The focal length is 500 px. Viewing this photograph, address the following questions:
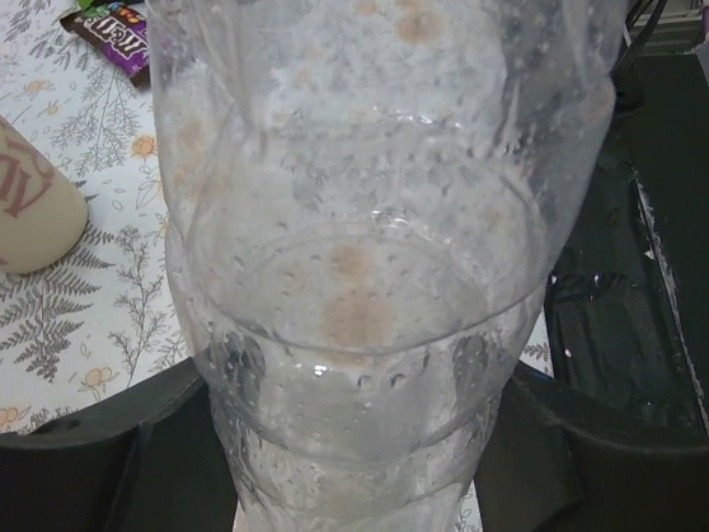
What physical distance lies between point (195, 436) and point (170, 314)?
24.0cm

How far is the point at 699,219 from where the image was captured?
296mm

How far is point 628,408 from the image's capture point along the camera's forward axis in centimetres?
25.6

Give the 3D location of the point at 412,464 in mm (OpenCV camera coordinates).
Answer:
(11, 37, 91)

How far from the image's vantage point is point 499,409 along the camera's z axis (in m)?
0.10

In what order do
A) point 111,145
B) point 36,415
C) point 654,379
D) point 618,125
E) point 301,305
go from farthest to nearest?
1. point 111,145
2. point 618,125
3. point 36,415
4. point 654,379
5. point 301,305

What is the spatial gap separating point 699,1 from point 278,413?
465 mm

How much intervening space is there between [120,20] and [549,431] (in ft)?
1.63

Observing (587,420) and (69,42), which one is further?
(69,42)

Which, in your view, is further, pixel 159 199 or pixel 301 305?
pixel 159 199

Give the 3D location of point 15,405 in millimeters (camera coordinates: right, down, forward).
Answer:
(-206, 85, 301)

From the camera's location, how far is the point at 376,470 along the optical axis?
0.09 m

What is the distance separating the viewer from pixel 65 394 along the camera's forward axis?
0.30 metres

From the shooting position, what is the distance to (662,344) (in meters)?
0.27

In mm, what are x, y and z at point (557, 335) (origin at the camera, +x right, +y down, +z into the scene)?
(114, 39, 278)

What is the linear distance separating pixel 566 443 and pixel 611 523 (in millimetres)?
13

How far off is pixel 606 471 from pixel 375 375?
0.110 ft

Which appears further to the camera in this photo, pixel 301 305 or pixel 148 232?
pixel 148 232

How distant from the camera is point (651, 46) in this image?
36.7cm

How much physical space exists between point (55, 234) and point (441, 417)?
0.33m

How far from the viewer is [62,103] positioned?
1.399 feet

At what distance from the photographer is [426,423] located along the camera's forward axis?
0.281 feet

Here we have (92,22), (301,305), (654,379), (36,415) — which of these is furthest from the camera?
(92,22)
